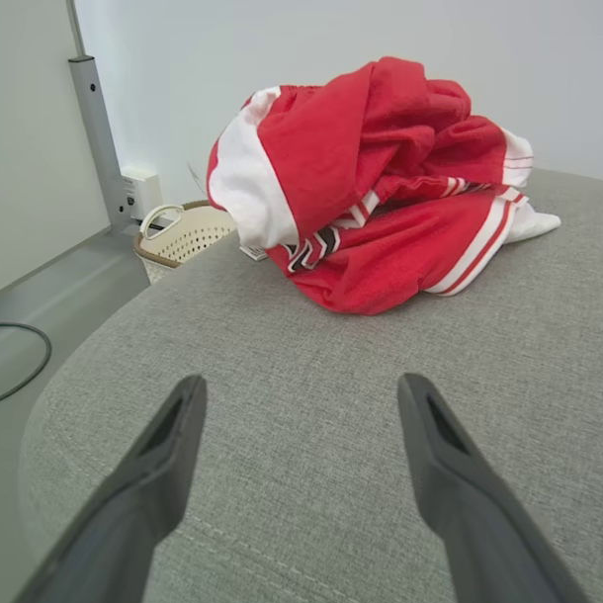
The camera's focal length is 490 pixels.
Operator: Does a 0.27 meters opening suffice to grasp the garment near 376,188 across its width? Format: JSON
Robot: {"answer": true}
